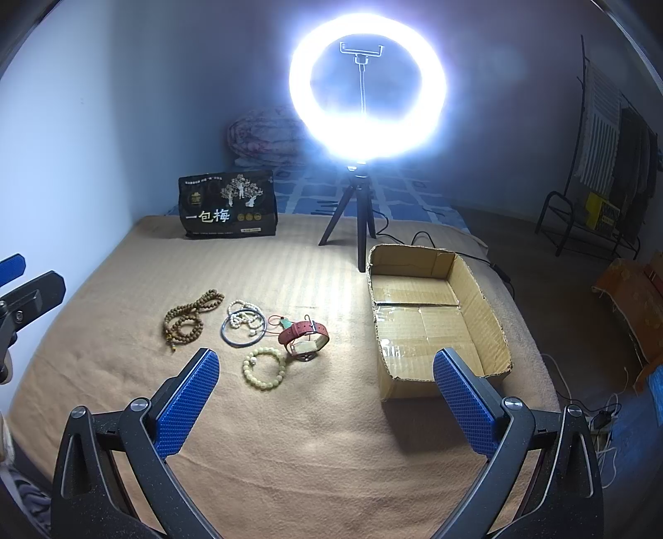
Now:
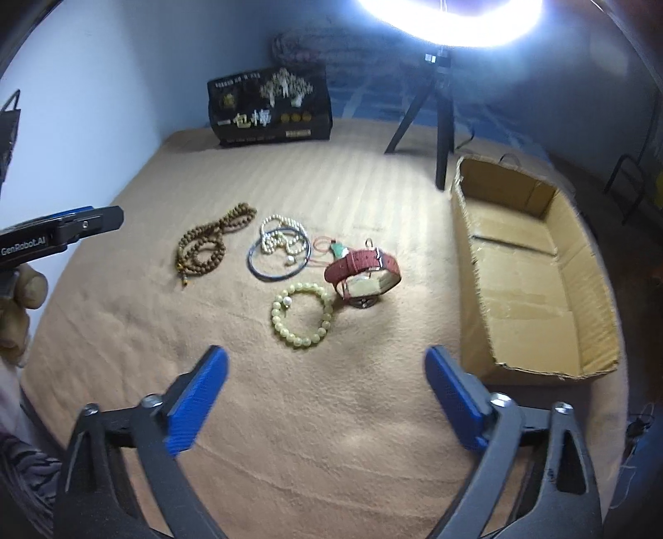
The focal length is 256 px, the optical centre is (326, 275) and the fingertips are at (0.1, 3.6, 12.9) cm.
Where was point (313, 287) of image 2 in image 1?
[270, 350]
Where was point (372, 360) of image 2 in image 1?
[315, 393]
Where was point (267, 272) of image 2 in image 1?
[236, 341]
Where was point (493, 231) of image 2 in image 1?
[401, 297]
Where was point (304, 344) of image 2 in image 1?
[268, 387]
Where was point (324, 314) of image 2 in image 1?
[280, 367]
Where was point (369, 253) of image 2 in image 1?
[306, 323]
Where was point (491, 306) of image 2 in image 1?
[399, 350]
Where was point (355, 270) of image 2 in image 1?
[298, 334]
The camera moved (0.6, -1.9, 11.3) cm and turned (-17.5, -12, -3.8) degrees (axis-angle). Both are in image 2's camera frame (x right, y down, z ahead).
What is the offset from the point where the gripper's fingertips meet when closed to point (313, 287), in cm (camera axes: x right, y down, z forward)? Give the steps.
In image 1: (270, 350)
Lens distortion: too large to triangulate
Depth by eye ≈ 24.6 cm
Right of the camera = (x - centre x) · depth / focal length = (313 - 326) · 24.6 / 256 = -1.2 cm
Down from the camera = (y - centre y) · depth / focal length = (287 - 275) · 24.6 / 256 = 1.2 cm
From the fingertips = (right, down, depth) - fingertips = (-1.2, 1.2, 24.6) - (0.1, 3.6, 12.9) = (-1.3, -2.4, 11.7) cm
Between the fingers? no
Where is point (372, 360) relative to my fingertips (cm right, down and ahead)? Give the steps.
In image 1: (315, 393)
Lens distortion: too large to triangulate
Depth by eye ≈ 20.4 cm
Right of the camera ≈ 3.9 cm
Down from the camera ≈ 7.2 cm
From the fingertips = (right, down, depth) - fingertips = (3.9, 7.2, 20.4) - (0.1, 3.6, 12.9) = (3.8, 3.6, 7.5) cm
Between the fingers? no
